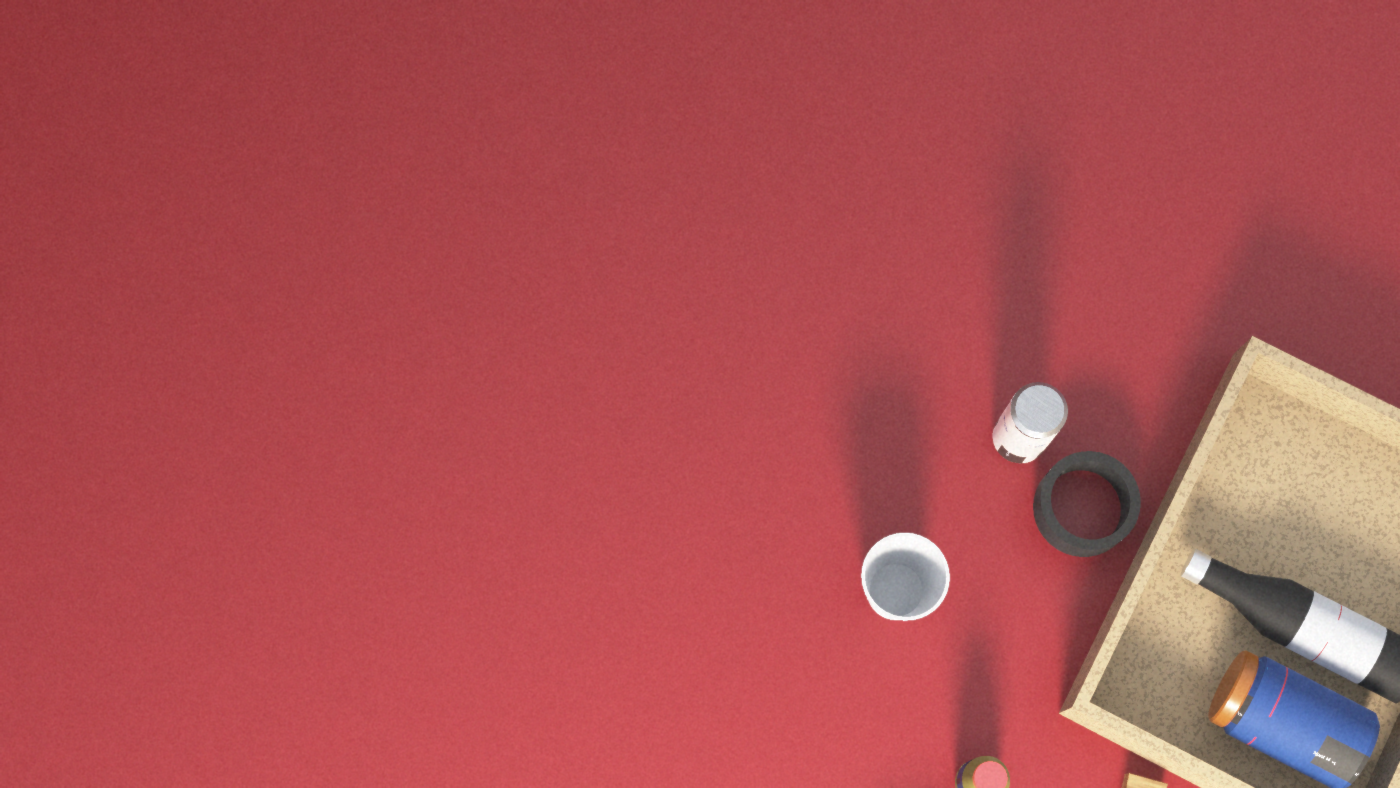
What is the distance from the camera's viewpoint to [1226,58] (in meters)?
2.211

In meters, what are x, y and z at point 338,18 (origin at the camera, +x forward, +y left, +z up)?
(2.220, 0.372, 0.387)

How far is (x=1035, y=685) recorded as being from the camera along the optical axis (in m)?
2.072

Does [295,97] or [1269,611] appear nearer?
[1269,611]

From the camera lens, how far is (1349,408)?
6.838ft

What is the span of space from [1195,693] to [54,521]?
44.02 inches

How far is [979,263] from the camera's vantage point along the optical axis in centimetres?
216.3

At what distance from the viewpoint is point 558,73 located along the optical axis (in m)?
2.207

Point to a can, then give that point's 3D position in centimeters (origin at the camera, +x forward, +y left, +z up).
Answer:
(1030, 422), at (199.1, -30.5, -2.6)

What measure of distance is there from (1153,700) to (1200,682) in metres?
0.049

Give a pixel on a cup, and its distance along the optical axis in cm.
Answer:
[905, 577], 209.0 cm

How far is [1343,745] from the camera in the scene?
6.485 ft

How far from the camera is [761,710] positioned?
2.066 metres

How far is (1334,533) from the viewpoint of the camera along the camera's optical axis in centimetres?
210.1

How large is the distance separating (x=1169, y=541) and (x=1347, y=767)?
0.270 meters

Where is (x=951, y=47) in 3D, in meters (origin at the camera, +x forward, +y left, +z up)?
(2.213, -0.258, 0.356)

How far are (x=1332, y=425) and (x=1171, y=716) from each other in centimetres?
33.2
